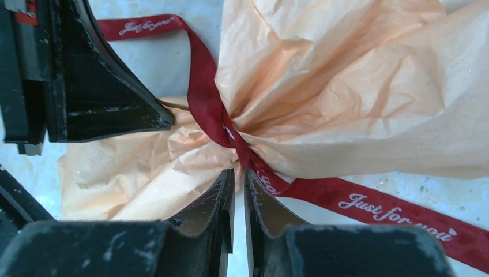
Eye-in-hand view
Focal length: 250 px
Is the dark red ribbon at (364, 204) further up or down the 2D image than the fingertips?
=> In the 2D image, the dark red ribbon at (364, 204) appears further down.
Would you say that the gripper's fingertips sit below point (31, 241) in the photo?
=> No.
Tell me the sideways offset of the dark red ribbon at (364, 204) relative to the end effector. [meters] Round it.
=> Something like 0.09 m right.
